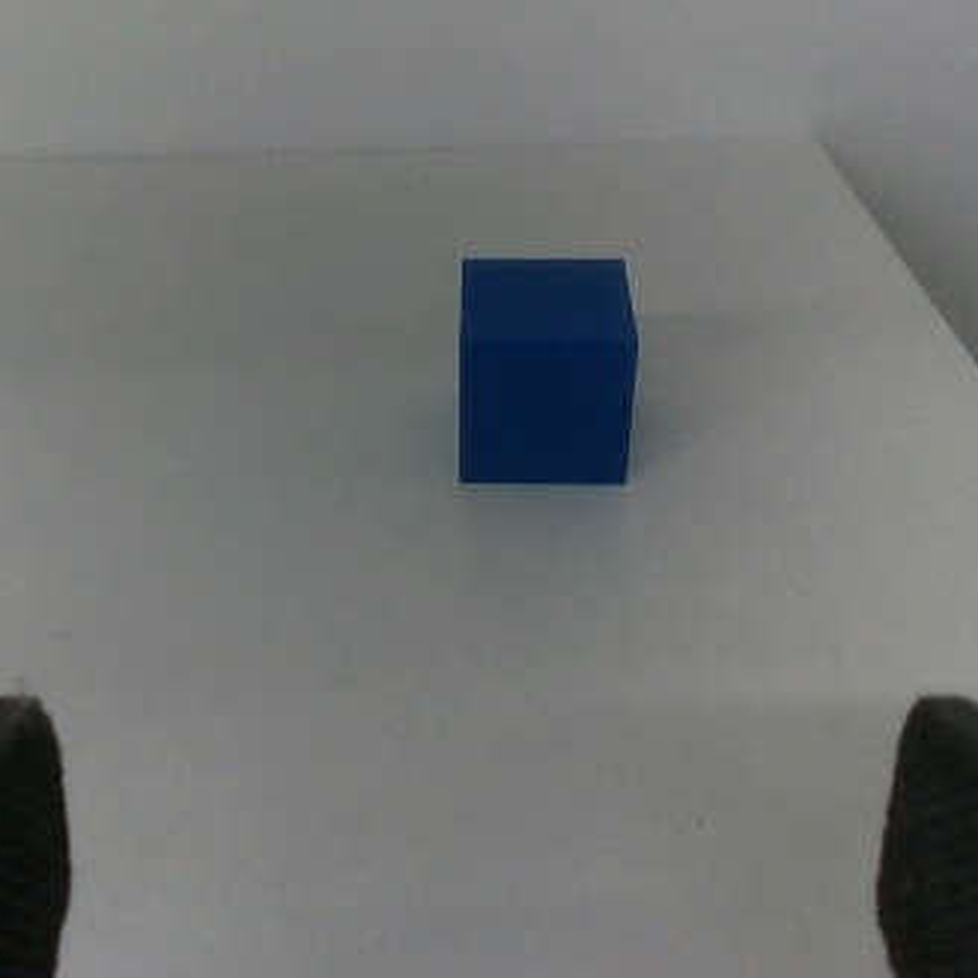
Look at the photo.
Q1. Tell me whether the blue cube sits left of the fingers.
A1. No

